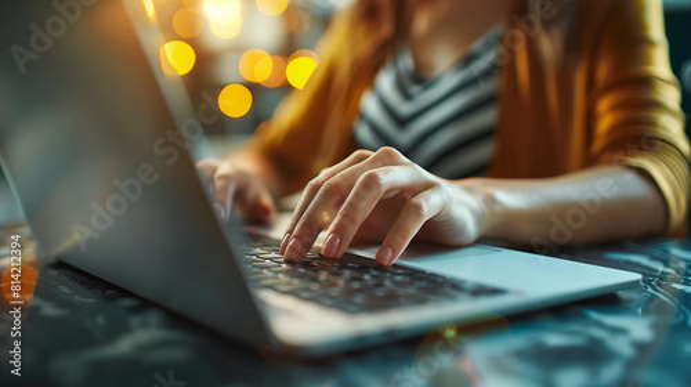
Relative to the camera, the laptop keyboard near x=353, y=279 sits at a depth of 50 cm.
